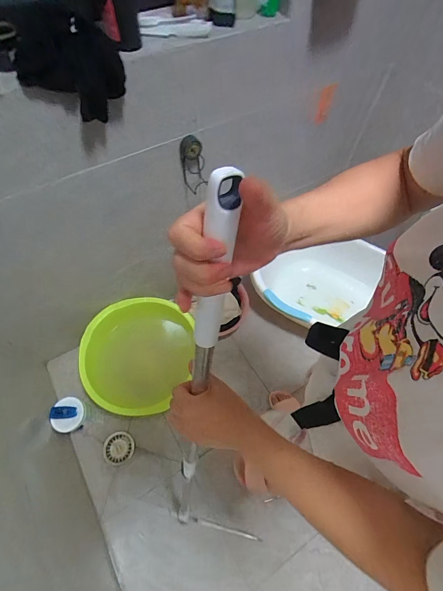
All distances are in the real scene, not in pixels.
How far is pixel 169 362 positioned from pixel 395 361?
1087 millimetres

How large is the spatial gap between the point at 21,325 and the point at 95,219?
489 millimetres

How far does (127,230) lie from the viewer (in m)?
0.92

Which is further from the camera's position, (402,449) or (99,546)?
(99,546)

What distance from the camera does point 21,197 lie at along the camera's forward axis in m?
0.69

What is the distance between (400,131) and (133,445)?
158.4cm

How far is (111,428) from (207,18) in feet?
4.17

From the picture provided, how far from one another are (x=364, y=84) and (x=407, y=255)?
111.5 centimetres

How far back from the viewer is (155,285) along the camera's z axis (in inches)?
50.11

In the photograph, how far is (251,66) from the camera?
78.6cm

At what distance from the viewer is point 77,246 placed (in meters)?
0.87

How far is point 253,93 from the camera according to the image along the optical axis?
0.85m

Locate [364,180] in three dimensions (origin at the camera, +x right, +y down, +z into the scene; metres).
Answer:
(0.154, -0.123, 0.322)

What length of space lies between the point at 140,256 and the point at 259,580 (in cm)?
109.9

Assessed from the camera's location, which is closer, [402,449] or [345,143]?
[402,449]

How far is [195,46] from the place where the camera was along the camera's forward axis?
2.114ft

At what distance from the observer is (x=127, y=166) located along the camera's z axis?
2.523ft

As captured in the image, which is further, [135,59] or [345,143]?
[345,143]

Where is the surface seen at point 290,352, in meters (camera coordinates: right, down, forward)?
(0.294, 0.243, 1.282)

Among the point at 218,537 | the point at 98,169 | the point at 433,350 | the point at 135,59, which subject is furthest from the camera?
the point at 218,537

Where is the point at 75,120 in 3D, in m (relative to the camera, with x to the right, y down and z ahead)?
(-0.290, -0.347, 0.596)

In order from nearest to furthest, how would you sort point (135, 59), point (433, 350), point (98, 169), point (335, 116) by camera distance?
point (433, 350), point (135, 59), point (98, 169), point (335, 116)

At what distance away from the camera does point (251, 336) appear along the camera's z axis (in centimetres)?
130.3
